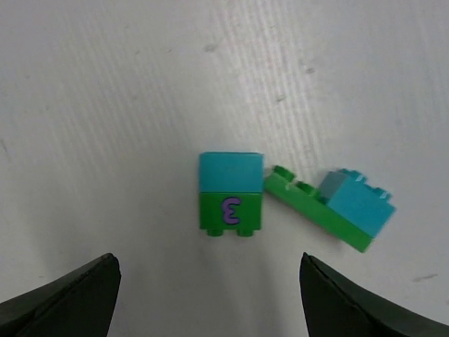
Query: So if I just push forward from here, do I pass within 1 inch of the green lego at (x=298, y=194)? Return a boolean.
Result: False
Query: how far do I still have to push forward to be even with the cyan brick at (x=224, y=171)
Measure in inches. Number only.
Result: 2.0
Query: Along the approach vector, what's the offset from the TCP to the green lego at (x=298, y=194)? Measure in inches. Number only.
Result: 1.8
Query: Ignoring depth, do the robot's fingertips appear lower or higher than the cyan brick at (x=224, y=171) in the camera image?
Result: Lower
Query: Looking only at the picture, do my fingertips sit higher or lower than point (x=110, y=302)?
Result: Higher
